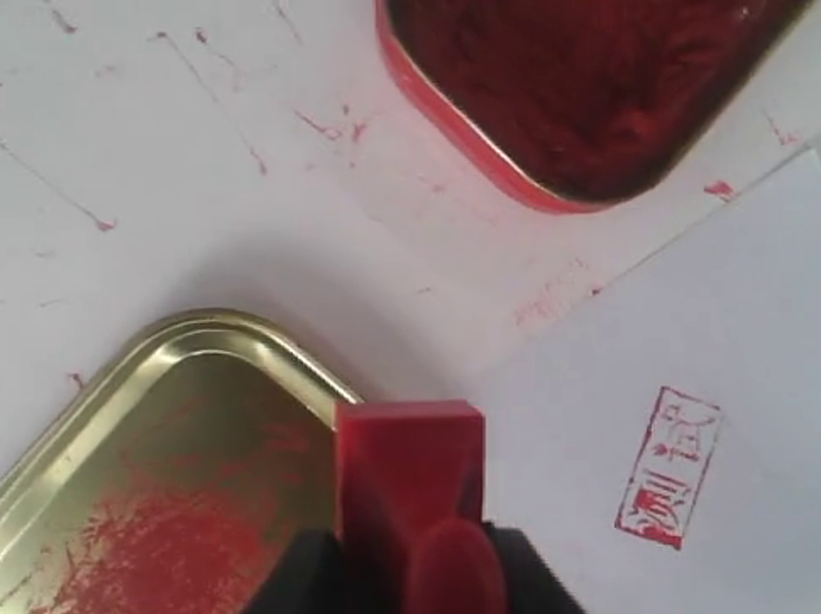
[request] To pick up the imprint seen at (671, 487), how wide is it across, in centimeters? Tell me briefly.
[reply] Measured across, the imprint seen at (671, 487) comes to 1.9 cm.
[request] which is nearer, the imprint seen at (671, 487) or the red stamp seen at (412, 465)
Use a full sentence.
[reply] In this photo, of the imprint seen at (671, 487) and the red stamp seen at (412, 465), the one closer to the camera is the red stamp.
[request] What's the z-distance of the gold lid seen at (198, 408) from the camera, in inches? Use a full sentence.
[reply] Seen from the camera, the gold lid seen at (198, 408) lies at a depth of 7.9 in.
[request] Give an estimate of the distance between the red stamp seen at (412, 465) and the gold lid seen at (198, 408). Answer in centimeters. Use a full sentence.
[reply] The distance of the red stamp seen at (412, 465) from the gold lid seen at (198, 408) is about 9.8 cm.
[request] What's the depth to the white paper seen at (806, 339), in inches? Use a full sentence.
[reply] The camera sees the white paper seen at (806, 339) at a depth of 9.1 in.
